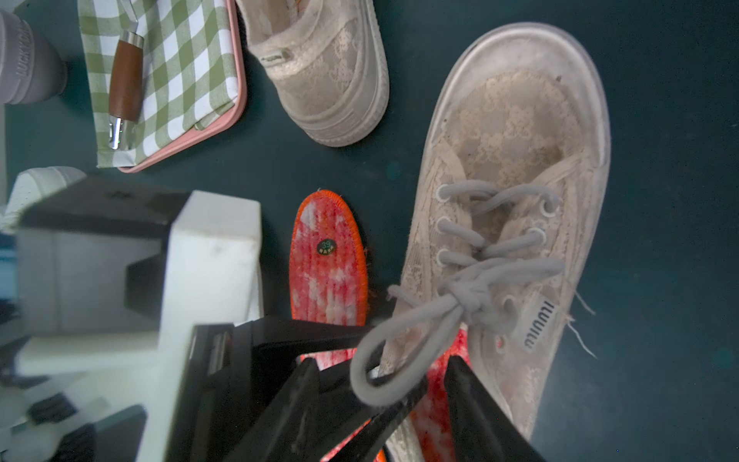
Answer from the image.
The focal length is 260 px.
- Find the pink tray located at [193, 135] in the image. Is the printed tongue tag to the right or left of it?
A. left B. right
- B. right
- Where is the printed tongue tag vertically in the frame compared to the pink tray located at [193, 135], up or down?
A. up B. down
- B. down
- In this wrist-camera image, is the pink tray located at [193, 135] farther from the camera than the printed tongue tag or closer to it?
A. closer B. farther
- B. farther
